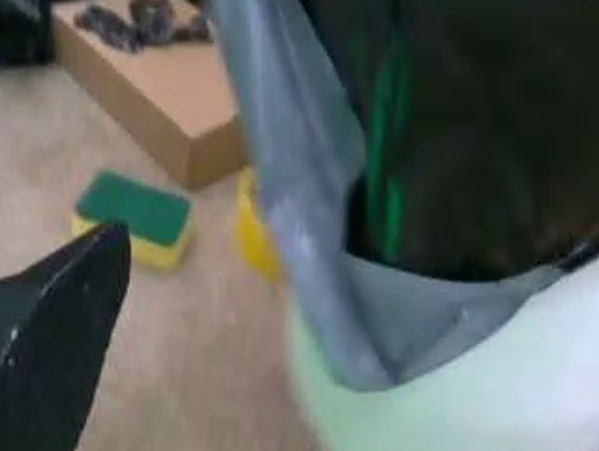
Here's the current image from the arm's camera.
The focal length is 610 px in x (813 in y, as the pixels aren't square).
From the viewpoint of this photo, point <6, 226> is 0.63 m away.
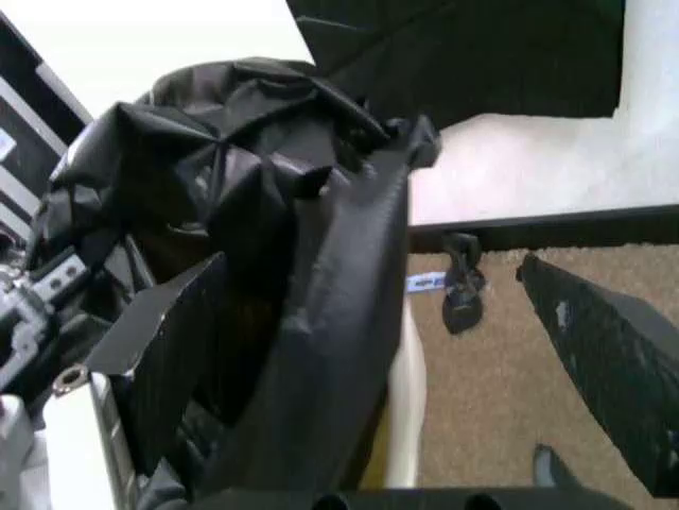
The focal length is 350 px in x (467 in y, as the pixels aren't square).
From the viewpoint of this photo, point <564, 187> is 0.47 m away.
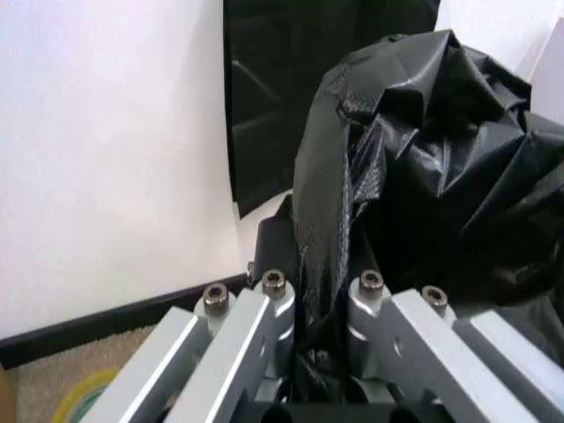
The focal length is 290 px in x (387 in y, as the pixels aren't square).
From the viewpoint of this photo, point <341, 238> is 0.10 m away.
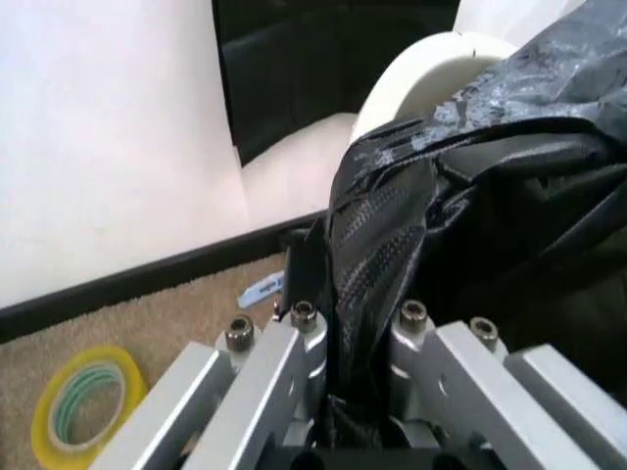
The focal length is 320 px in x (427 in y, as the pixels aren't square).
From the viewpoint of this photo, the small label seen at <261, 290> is 0.56 m away.
